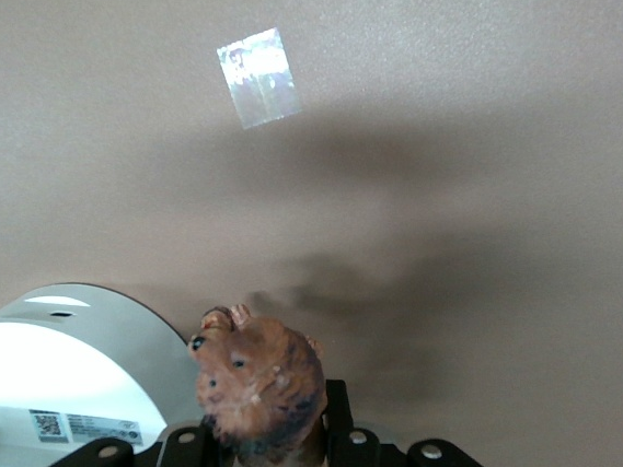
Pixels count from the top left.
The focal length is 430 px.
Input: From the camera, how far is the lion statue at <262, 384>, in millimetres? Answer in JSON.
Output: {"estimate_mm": 113}
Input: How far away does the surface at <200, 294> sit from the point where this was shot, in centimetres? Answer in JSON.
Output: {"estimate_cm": 18.2}
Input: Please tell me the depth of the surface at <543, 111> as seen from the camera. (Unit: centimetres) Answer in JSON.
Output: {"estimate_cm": 14.3}
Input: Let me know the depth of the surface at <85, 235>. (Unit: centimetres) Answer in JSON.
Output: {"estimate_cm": 18.1}
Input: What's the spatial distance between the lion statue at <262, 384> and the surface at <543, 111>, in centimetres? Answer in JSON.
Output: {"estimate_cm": 12.6}
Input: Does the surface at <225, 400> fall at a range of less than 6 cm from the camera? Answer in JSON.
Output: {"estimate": false}
